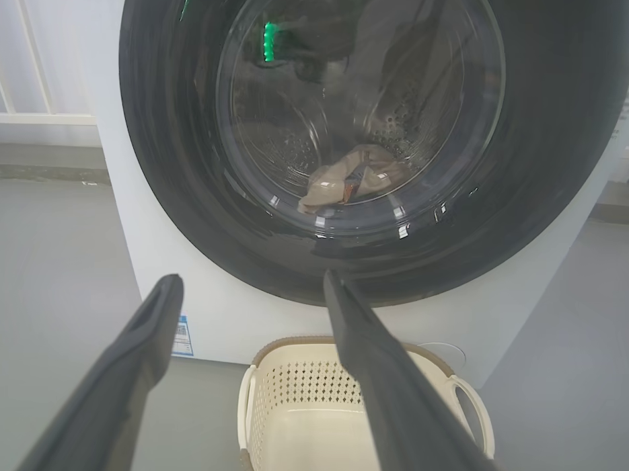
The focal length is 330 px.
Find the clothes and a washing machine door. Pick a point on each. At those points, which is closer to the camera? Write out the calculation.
Clothes: at (348, 179), depth ≈ 44.5 cm
Washing machine door: at (168, 121), depth ≈ 36.0 cm
Compare the depths: 36.0 < 44.5
Closer: washing machine door
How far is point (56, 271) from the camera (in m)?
0.862
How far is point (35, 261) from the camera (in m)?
0.895
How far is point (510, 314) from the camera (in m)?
0.465
